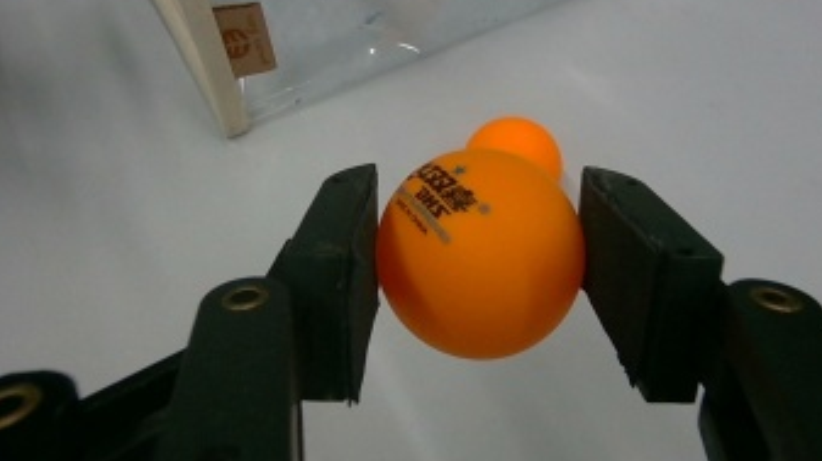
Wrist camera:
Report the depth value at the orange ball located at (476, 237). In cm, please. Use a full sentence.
Looking through the camera, the orange ball located at (476, 237) is about 7.1 cm away.
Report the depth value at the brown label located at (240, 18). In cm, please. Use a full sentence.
Looking through the camera, the brown label located at (240, 18) is about 20.2 cm away.
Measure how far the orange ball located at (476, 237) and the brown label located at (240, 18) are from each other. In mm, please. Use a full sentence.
The segment joining the orange ball located at (476, 237) and the brown label located at (240, 18) has a length of 169 mm.
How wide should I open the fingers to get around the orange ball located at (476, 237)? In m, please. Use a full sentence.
The real width of the orange ball located at (476, 237) is roughly 0.032 m.
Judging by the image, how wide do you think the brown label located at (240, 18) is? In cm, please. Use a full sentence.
The brown label located at (240, 18) is roughly 1.7 cm across.
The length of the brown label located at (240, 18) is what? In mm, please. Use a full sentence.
The physical length of the brown label located at (240, 18) comes to roughly 28 mm.
